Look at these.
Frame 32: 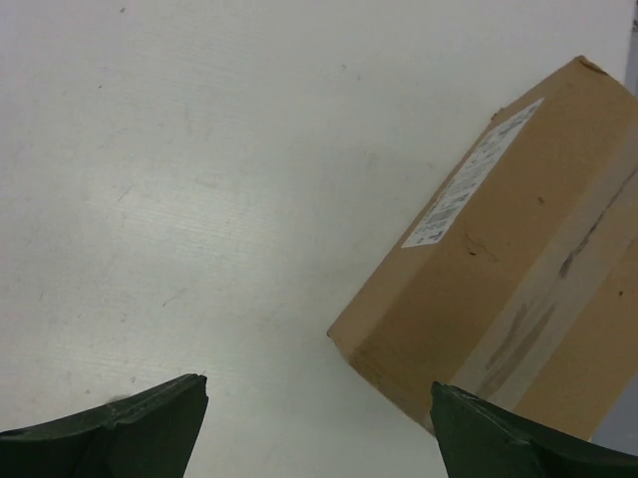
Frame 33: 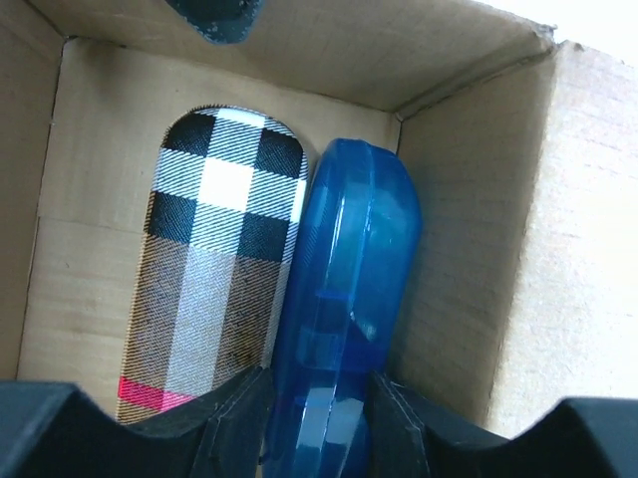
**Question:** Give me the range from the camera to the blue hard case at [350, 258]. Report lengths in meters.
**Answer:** 0.125 m.

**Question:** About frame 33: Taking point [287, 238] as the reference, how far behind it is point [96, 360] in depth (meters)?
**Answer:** 0.023 m.

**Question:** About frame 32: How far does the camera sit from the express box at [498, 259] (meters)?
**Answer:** 0.231 m.

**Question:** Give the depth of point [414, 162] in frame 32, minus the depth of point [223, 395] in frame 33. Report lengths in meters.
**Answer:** 0.248 m.

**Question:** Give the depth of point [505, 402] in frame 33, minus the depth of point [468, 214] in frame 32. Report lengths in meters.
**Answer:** -0.134 m.

